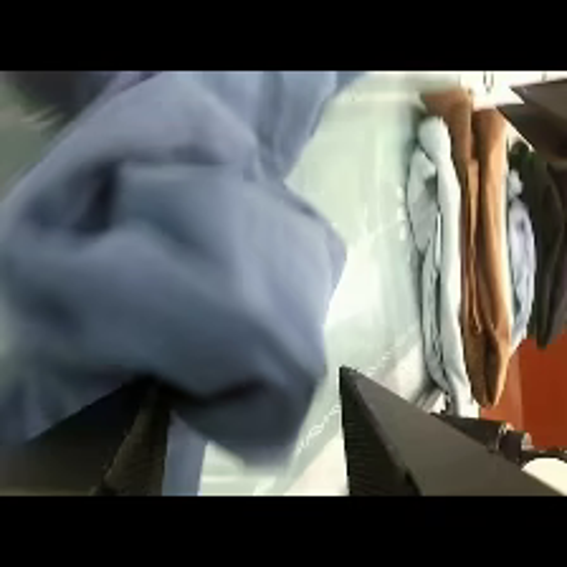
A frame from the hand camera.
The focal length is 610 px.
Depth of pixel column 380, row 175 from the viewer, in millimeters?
536
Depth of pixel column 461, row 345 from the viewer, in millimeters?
667
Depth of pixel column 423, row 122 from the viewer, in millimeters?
624
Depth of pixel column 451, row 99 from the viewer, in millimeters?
646
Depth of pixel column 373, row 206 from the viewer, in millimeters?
523
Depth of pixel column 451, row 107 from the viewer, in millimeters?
648
